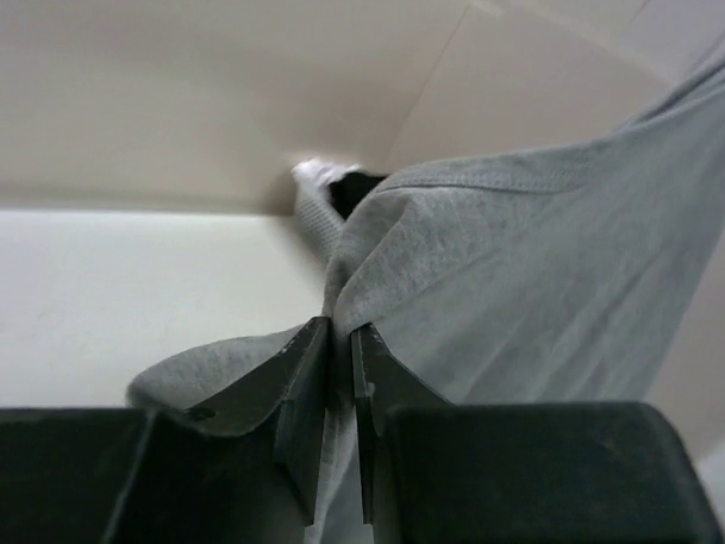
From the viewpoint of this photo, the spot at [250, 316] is 67.9 centimeters away.
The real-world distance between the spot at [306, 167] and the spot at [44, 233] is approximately 45.8 centimeters.
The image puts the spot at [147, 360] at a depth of 53.7 centimeters.
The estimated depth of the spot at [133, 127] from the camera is 67.6 centimeters.
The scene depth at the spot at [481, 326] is 17.3 centimeters.
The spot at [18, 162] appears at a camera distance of 61.6 centimeters.
